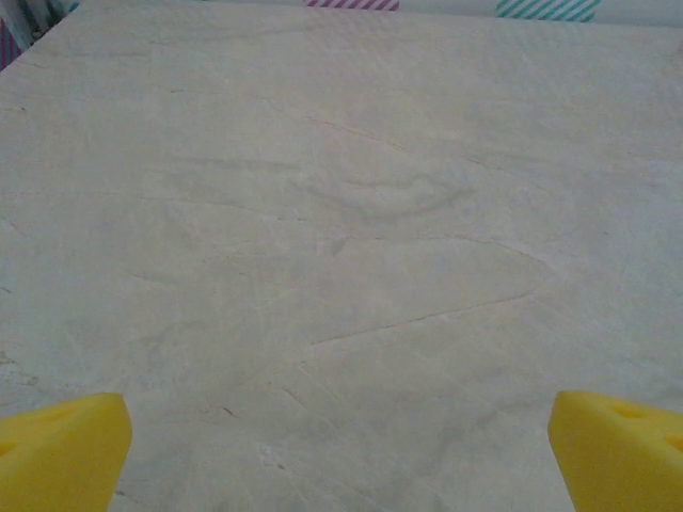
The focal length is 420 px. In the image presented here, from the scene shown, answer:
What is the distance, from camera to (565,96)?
0.959 feet

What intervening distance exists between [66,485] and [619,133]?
322 mm

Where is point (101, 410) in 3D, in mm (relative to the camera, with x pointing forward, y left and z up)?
(84, 47, -31)

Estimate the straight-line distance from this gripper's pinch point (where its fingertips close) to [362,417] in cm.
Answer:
6.4

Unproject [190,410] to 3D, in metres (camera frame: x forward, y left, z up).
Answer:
(0.153, 0.053, -0.056)

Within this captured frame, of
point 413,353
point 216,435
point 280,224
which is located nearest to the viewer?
point 216,435

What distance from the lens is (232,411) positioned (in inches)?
6.00

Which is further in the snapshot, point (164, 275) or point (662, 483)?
point (164, 275)

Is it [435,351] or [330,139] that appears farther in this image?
[330,139]

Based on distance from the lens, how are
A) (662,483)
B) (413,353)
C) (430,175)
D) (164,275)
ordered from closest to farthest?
(662,483) → (413,353) → (164,275) → (430,175)

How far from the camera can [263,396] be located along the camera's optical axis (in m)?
0.16

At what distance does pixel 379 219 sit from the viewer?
0.703 feet

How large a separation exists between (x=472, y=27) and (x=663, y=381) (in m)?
0.32

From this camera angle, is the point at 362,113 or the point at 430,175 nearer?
the point at 430,175

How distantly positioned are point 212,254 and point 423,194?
4.48 inches

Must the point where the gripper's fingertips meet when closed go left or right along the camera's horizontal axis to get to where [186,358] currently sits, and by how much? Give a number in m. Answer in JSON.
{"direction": "left", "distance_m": 0.060}

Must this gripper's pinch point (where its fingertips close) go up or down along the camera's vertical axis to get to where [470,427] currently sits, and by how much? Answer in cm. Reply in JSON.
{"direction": "down", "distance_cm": 2.6}

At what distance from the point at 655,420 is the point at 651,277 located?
0.15 meters

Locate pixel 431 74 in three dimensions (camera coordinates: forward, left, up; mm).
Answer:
(309, -71, 136)

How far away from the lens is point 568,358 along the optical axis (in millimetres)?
167

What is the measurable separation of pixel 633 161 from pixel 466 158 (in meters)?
0.10

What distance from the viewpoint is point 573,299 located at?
7.30 inches

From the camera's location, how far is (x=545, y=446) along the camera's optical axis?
0.15 meters

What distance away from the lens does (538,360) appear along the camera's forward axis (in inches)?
6.57

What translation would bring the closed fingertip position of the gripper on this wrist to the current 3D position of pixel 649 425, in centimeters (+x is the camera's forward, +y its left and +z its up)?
(-2.0, -5.4, 0.6)

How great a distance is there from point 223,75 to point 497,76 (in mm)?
202

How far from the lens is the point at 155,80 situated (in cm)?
29.8
